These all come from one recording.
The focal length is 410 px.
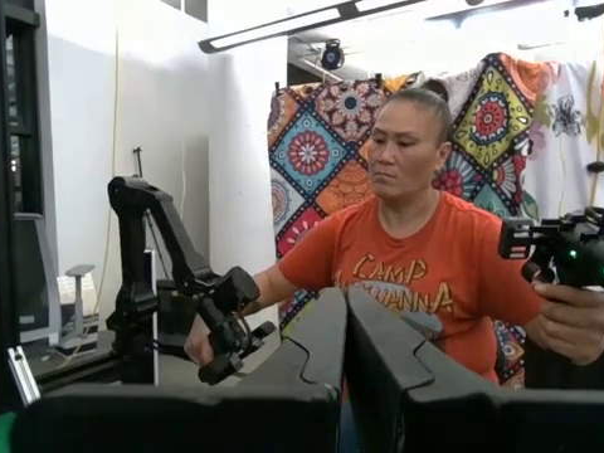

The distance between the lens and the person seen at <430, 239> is 0.91m.
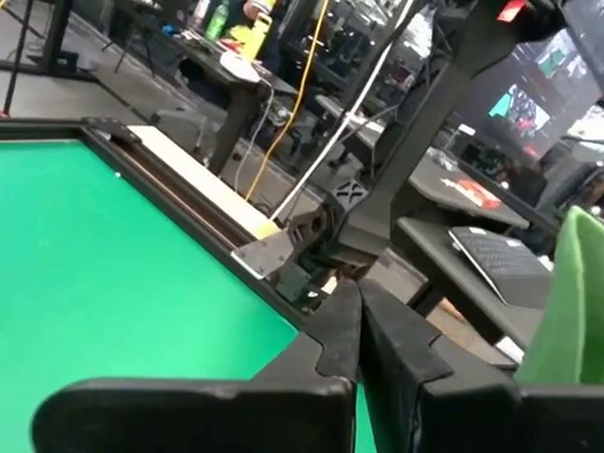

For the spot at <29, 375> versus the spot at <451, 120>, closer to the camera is the spot at <29, 375>.
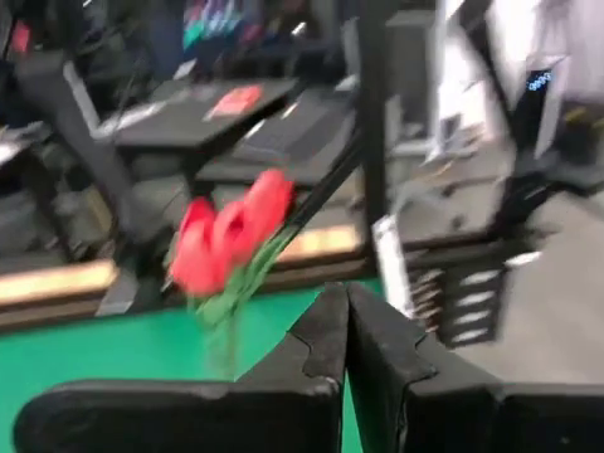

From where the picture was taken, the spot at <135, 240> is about 0.57m away.
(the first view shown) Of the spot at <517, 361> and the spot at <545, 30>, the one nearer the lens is the spot at <517, 361>.
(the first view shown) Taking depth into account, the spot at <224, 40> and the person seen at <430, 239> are 2.16m apart.
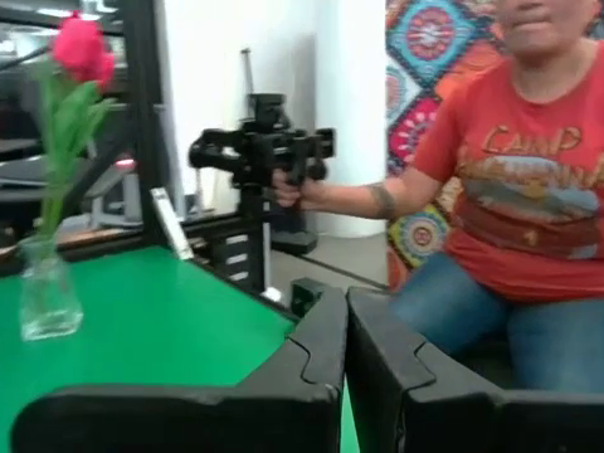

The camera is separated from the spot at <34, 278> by 0.46m.
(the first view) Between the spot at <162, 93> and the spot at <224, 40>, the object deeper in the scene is the spot at <162, 93>.
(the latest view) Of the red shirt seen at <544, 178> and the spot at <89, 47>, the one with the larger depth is the red shirt seen at <544, 178>.
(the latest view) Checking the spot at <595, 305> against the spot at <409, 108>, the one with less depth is the spot at <595, 305>.
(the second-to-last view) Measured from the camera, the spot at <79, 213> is 2.32m away.
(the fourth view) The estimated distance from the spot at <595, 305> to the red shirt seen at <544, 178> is 0.27m.
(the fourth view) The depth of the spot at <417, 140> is 1.90m.
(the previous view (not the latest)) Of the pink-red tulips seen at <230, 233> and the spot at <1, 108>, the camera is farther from the spot at <1, 108>.
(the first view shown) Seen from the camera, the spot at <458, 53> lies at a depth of 3.23m.
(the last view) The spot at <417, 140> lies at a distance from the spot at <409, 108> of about 0.15m.
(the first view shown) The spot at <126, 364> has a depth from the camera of 0.88m.
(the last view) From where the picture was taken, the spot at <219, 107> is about 3.39m away.
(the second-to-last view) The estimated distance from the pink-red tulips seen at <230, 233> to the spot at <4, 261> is 3.02m.
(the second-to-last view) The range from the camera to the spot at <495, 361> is 1.41m.
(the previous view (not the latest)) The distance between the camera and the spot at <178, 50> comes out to 1.04m.
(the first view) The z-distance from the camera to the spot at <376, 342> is 0.07m.
